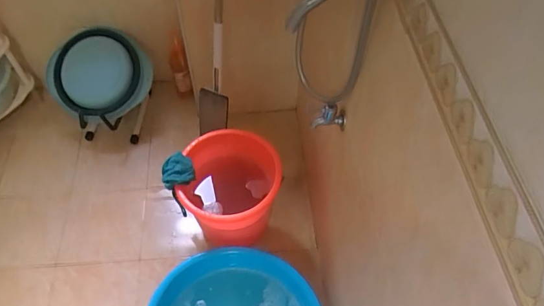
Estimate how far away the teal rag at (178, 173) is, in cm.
115.3
